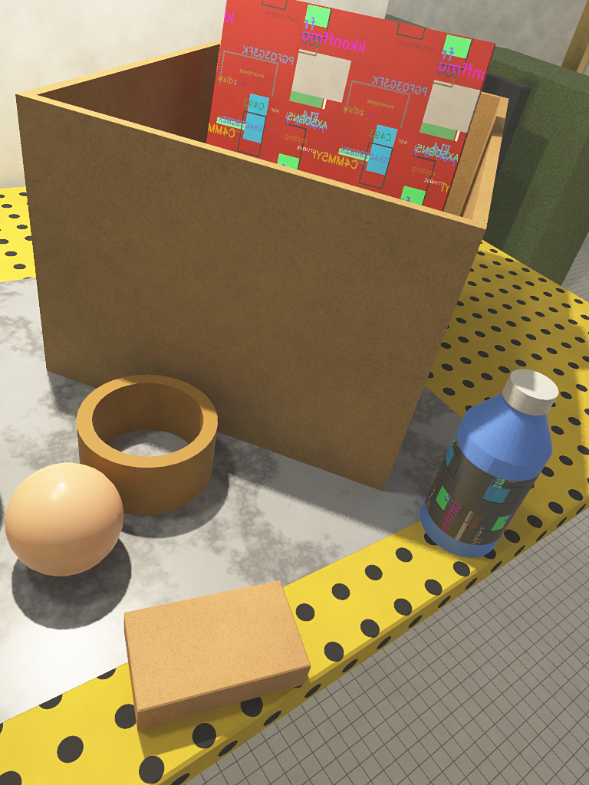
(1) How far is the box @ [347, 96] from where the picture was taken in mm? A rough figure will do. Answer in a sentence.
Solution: It's about 506 mm away.
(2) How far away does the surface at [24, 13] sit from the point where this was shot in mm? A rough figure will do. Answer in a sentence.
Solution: Its depth is about 678 mm.
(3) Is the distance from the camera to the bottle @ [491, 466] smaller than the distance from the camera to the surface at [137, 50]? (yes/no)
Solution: yes
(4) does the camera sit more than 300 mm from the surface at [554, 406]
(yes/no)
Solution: yes
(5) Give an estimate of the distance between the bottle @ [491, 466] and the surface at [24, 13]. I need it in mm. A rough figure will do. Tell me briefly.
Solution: Just about 708 mm.
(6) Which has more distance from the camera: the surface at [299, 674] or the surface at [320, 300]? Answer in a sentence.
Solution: The more distant is the surface at [320, 300].
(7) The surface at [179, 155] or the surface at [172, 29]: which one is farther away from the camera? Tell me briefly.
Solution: Probably the surface at [172, 29].
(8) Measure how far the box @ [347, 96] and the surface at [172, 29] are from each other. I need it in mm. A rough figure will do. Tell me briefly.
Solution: Around 409 mm.
